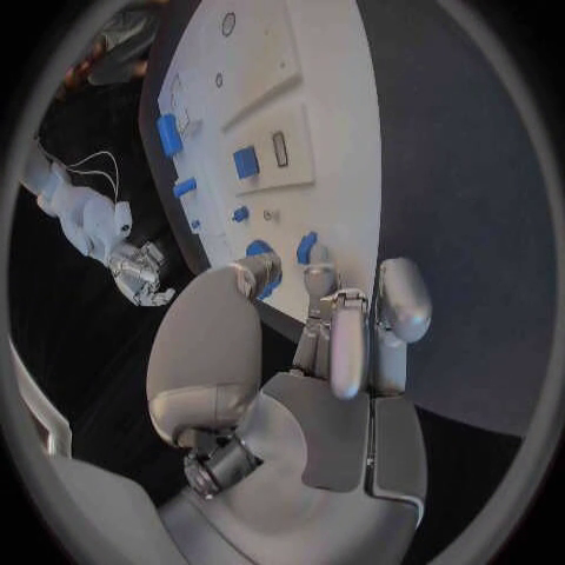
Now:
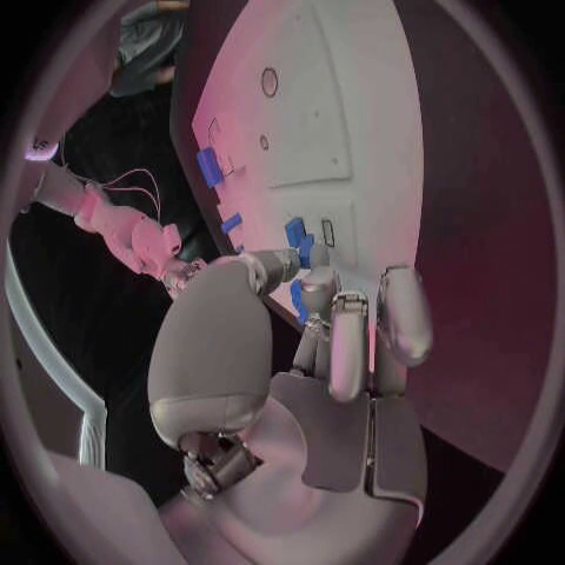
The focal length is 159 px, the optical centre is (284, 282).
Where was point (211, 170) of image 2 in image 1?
[170, 136]
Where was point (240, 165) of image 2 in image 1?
[196, 118]
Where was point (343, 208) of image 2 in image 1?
[293, 111]
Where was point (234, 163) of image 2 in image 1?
[190, 115]
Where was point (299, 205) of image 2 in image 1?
[250, 133]
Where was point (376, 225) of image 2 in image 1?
[331, 121]
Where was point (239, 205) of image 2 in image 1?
[193, 165]
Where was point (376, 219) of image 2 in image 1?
[330, 114]
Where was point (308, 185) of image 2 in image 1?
[260, 108]
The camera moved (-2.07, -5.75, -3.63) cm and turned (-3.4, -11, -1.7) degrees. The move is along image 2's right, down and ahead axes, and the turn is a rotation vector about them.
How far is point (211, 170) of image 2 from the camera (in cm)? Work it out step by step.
In image 1: (170, 136)
Lens distortion: too large to triangulate
Depth by eye ≈ 24.0 cm
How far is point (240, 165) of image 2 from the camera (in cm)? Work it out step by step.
In image 1: (196, 118)
Lens distortion: too large to triangulate
Depth by eye ≈ 19.0 cm
